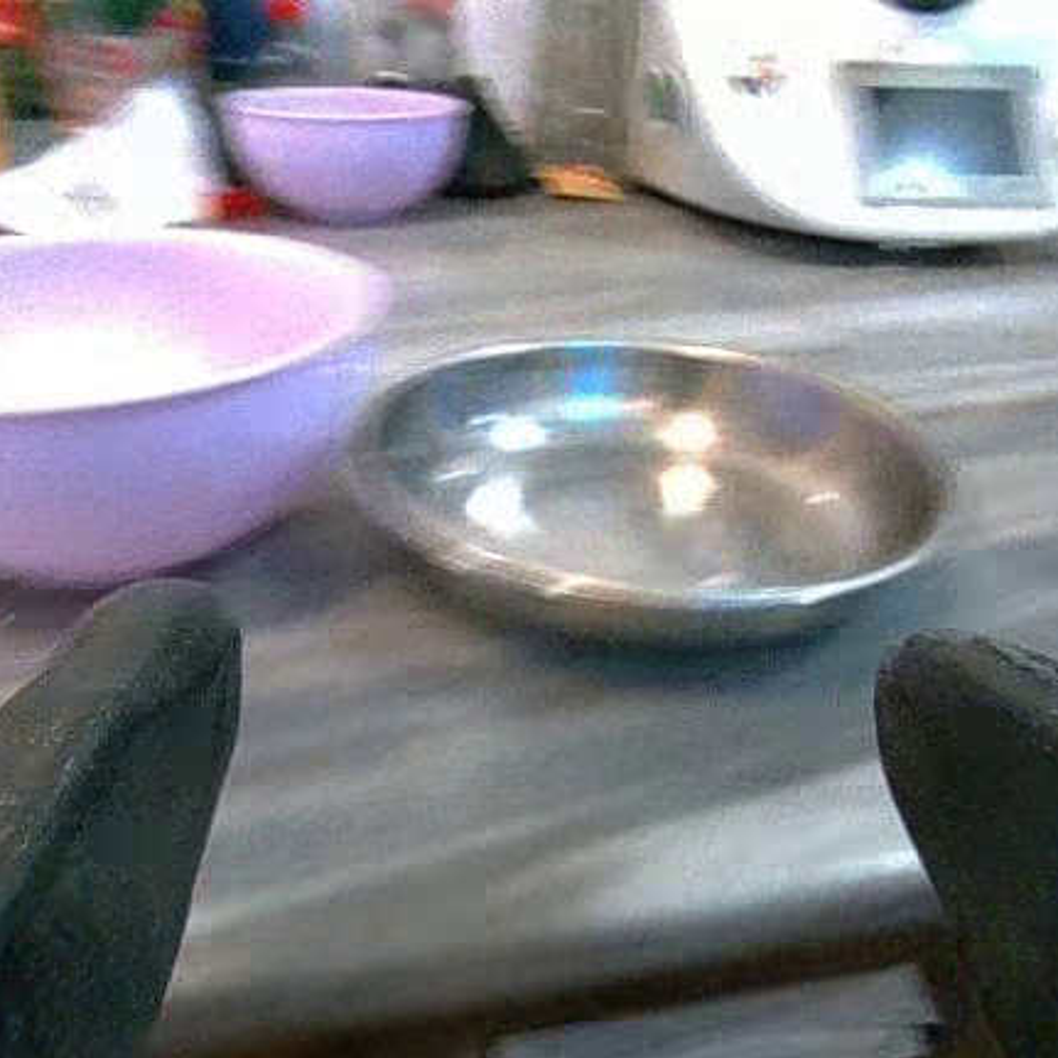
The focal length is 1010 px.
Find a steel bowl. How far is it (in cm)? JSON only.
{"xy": [646, 479], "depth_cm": 30.7}
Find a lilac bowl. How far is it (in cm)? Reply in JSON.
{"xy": [55, 379], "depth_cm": 29.7}
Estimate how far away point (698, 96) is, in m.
0.55
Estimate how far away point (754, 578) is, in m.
0.27
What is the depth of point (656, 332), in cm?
45.8
